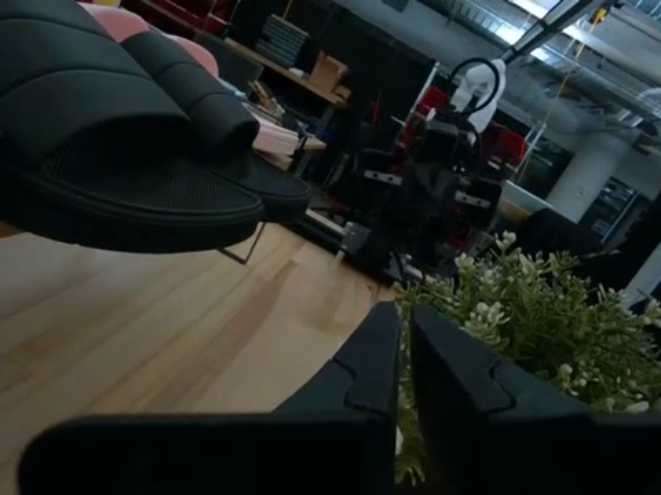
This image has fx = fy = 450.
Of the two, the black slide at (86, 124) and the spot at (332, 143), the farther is the spot at (332, 143).
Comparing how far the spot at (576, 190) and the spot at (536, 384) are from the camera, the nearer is the spot at (536, 384).
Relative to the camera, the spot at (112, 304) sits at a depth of 0.39 m.
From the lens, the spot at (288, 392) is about 0.39 m away.
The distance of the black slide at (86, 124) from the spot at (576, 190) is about 5.06 m.
